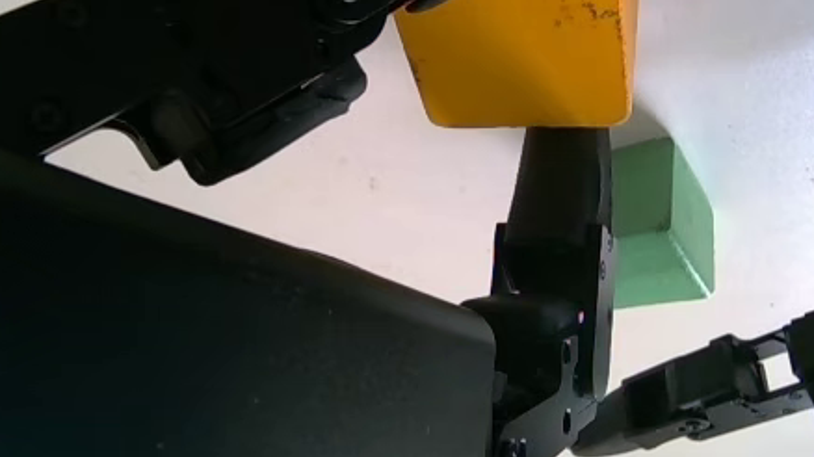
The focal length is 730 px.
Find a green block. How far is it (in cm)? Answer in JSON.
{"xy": [664, 225], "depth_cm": 27.5}
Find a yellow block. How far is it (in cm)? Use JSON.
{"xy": [532, 45], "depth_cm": 14.7}
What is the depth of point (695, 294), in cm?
29.5
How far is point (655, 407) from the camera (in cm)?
28.4
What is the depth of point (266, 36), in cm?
8.9
